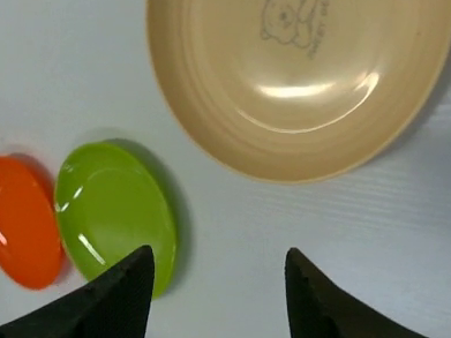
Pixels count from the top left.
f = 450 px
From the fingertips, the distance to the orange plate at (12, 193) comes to 41.8 cm.
